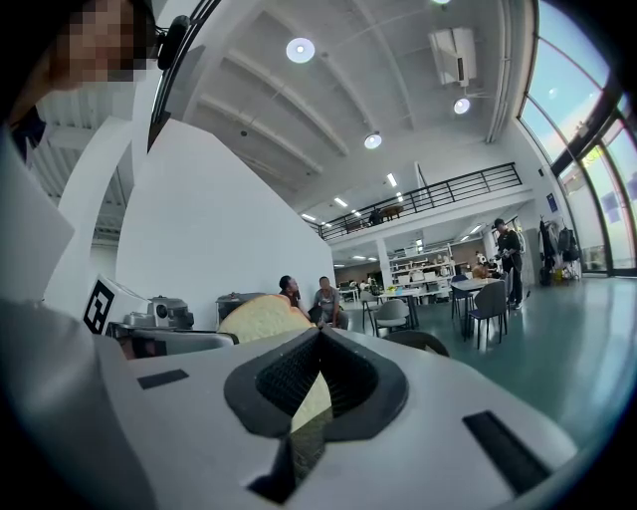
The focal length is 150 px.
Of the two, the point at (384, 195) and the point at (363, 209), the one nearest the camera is the point at (363, 209).
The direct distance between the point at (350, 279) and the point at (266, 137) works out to 26.5 ft.
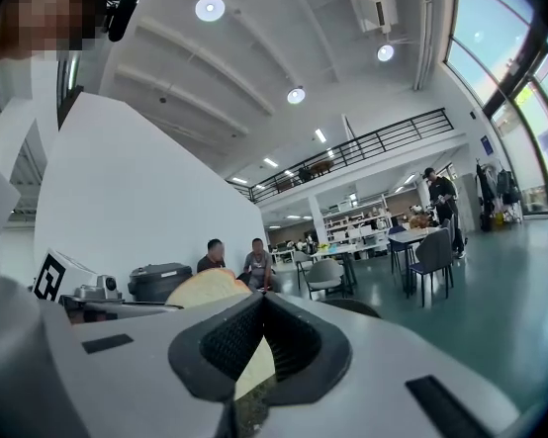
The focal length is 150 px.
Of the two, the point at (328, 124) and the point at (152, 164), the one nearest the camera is the point at (152, 164).
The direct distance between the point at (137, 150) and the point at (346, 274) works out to 12.0 ft.
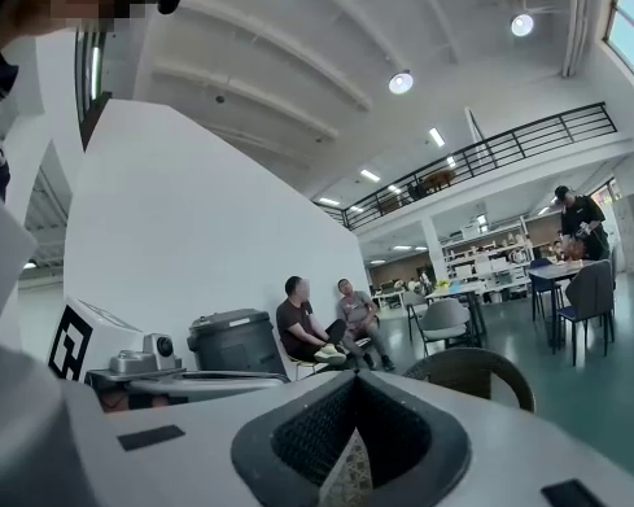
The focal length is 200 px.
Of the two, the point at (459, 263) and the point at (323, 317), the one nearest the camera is the point at (323, 317).
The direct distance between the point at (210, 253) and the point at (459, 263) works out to 16.0 ft.
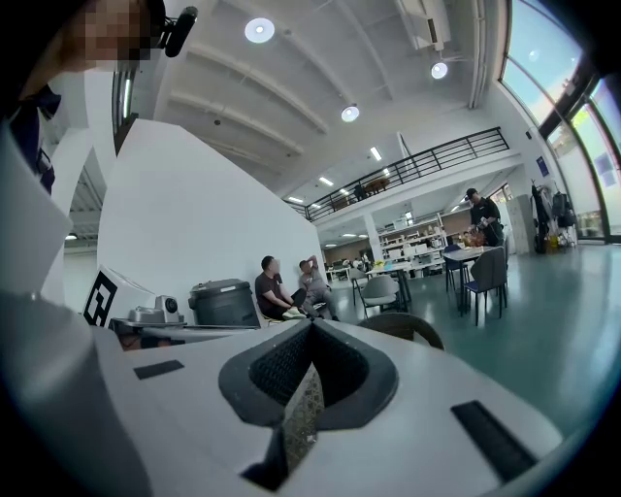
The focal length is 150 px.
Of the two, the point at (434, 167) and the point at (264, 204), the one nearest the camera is the point at (264, 204).
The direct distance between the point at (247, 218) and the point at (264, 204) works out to 1.8 ft.
